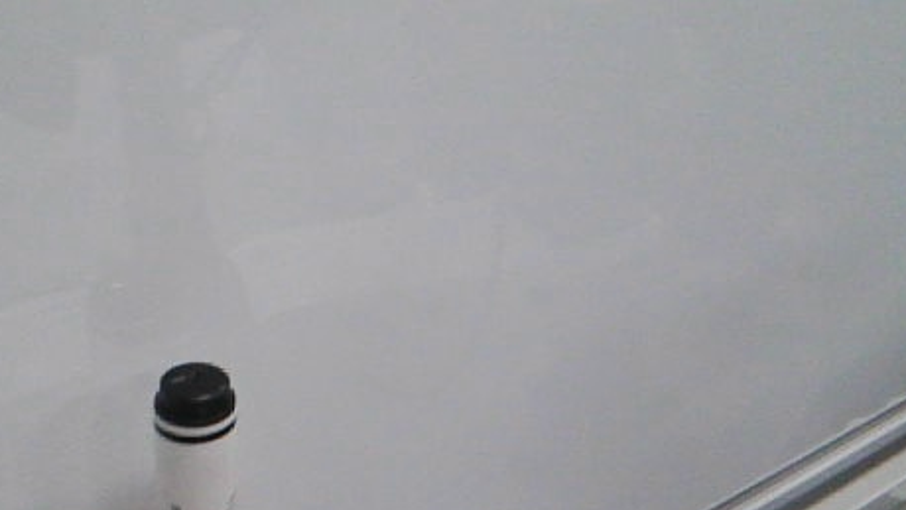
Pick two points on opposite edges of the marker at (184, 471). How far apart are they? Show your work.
Actual size ≈ 1.4 cm
Endpoints: (157, 473), (232, 469)
Apparent size = √((232 - 157)² + (473 - 469)²) = 75 px
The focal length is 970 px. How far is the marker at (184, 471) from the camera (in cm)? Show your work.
Depth = focal length × actual size / apparent size = 970 × 1.4 / 75 = 18.1 cm
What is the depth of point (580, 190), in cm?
23.9
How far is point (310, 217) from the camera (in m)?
0.196
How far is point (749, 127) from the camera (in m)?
0.265
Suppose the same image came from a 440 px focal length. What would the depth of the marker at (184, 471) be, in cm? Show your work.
Depth = focal length × actual size / apparent size = 440 × 1.4 / 75 = 8.2 cm
